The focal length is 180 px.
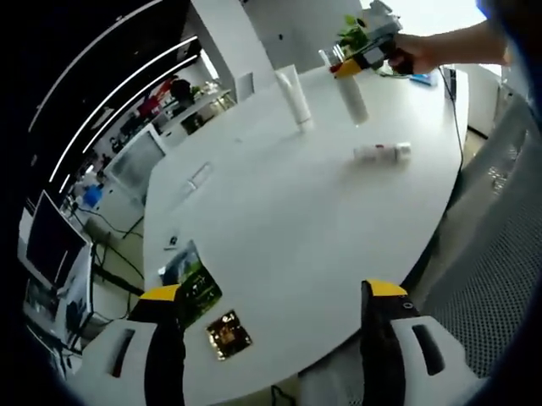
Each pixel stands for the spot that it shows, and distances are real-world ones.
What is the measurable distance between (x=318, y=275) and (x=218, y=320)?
16.1 centimetres

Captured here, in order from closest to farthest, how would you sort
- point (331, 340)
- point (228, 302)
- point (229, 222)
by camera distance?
point (331, 340) < point (228, 302) < point (229, 222)

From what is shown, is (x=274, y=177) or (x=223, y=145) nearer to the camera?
(x=274, y=177)

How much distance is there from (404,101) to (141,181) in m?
1.448

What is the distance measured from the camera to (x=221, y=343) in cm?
18.9

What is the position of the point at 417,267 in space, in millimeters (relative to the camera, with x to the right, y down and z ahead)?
(182, 82, 163)

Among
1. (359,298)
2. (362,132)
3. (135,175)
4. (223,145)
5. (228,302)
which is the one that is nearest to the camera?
(359,298)

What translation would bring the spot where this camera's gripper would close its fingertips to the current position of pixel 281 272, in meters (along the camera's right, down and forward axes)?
(0.013, 0.046, 0.111)

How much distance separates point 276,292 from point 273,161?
29.0 centimetres

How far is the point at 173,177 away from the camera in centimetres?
62.5

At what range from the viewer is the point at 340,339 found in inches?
5.92

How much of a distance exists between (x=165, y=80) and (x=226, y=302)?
252.16 inches

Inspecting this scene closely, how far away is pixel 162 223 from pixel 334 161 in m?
0.474

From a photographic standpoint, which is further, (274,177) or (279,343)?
(274,177)

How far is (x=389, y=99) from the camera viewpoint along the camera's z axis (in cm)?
43.5

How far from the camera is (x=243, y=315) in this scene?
21.2cm

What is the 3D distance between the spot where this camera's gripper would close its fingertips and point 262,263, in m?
0.139

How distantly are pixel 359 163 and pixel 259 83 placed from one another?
115.40 inches

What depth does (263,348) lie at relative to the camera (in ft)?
0.563

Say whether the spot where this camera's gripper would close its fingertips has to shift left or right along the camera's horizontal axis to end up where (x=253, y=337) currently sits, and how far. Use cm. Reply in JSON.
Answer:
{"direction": "left", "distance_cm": 2.4}

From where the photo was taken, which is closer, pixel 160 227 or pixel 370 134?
pixel 370 134

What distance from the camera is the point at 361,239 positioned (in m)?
0.221

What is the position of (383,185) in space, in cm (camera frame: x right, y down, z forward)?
(18.1, -2.9, 25.8)

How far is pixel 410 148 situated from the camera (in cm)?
25.3

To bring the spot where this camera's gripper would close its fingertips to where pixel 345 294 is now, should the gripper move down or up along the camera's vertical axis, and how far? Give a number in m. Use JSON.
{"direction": "down", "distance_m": 0.060}

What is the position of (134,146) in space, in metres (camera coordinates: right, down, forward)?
(-0.852, -0.342, 0.808)

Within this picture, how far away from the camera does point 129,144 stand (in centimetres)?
77.3
